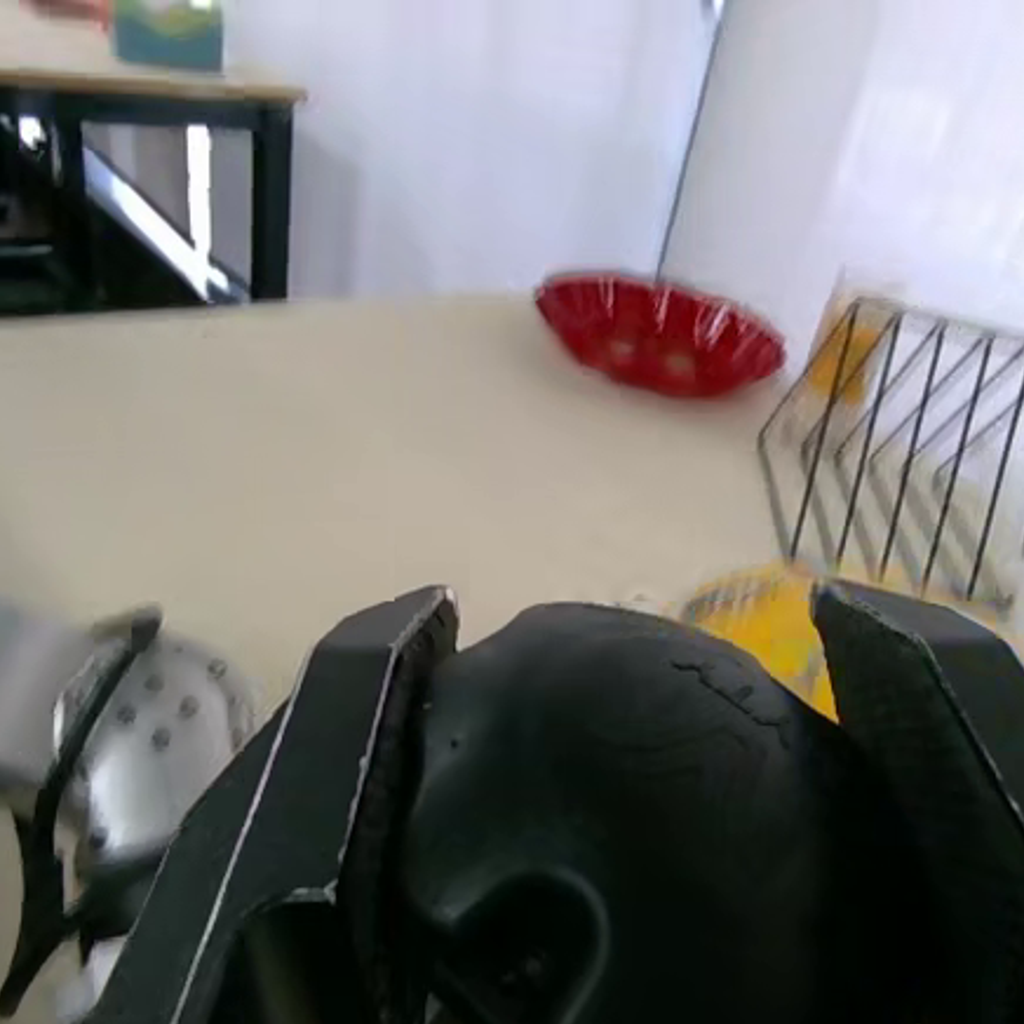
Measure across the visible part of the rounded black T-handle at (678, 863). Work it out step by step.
Actual size ~ 3.9 cm
Endpoints: (402, 861), (900, 865)
Size in pixels = sqrt((900 - 402)**2 + (865 - 861)**2) = 498 px
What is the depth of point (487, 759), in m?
0.069
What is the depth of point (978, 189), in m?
0.890
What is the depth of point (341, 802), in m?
0.063
